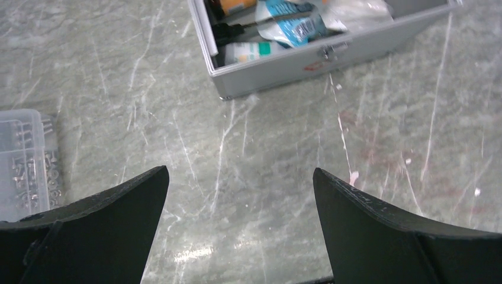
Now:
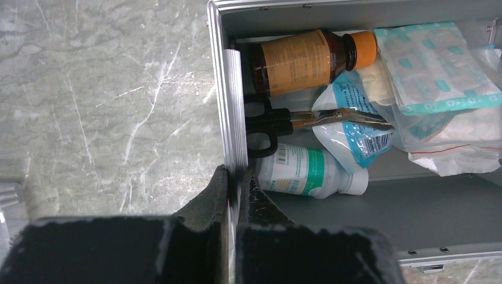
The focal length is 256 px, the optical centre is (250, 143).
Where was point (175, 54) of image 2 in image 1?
[160, 9]
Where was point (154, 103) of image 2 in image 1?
[148, 42]
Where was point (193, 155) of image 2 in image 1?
[179, 75]
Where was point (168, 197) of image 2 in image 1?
[163, 112]
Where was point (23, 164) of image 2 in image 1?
[57, 102]
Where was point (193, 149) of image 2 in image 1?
[179, 70]
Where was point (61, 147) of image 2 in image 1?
[84, 84]
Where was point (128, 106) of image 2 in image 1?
[131, 47]
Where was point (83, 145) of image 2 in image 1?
[100, 81]
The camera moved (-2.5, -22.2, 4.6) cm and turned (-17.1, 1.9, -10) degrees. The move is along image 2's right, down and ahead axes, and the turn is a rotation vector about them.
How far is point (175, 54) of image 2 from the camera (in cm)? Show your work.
In image 1: (160, 9)
Lens distortion: small
Without the rotation = (160, 9) rotated by (17.1, -1.9, 10) degrees = (165, -134)
Disparity in y = -134 - 54 = -188 px
Pixels from centre = -134 - 143 = -277 px
Depth = (focal length × move down - pixels from centre × move ahead) / disparity = (256 × (-22.2) - (-277) × 4.6) / (-188) = (-5683.2 - (-1274.2)) / (-188) = -4409 / (-188) = 23.5 cm
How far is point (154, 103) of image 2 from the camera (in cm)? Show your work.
In image 1: (148, 42)
Lens distortion: small
Without the rotation = (148, 42) rotated by (17.1, -1.9, 10) degrees = (147, -86)
Disparity in y = -86 - 103 = -189 px
Pixels from centre = -86 - 143 = -229 px
Depth = (focal length × move down - pixels from centre × move ahead) / disparity = (256 × (-22.2) - (-229) × 4.6) / (-189) = (-5683.2 - (-1053.4)) / (-189) = -4629.8 / (-189) = 24.5 cm
